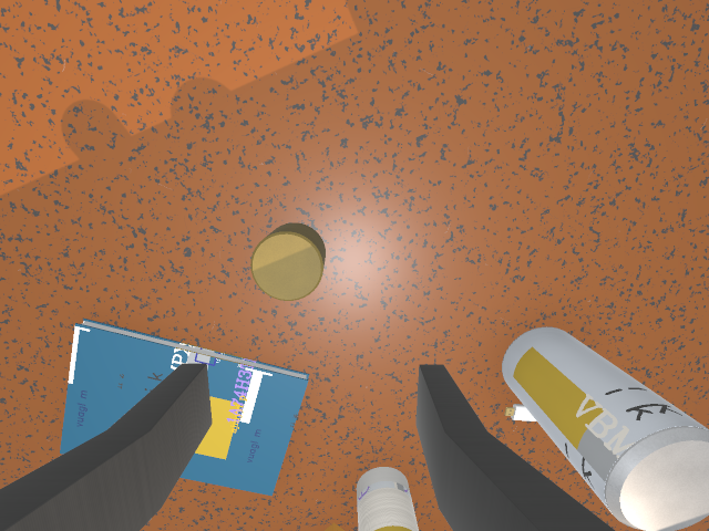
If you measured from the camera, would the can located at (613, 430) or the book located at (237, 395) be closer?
The can
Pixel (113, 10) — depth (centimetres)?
Approx. 20.9 centimetres
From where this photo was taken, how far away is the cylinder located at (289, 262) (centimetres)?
Approx. 21.0 centimetres
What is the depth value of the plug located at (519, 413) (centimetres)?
Approx. 29.2 centimetres
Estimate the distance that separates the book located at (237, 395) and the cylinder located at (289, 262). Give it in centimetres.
Approx. 13.5 centimetres
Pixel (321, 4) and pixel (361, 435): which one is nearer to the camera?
Pixel (321, 4)
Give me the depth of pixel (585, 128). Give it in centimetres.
Approx. 23.9 centimetres
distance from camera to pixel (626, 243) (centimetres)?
Approx. 26.3 centimetres
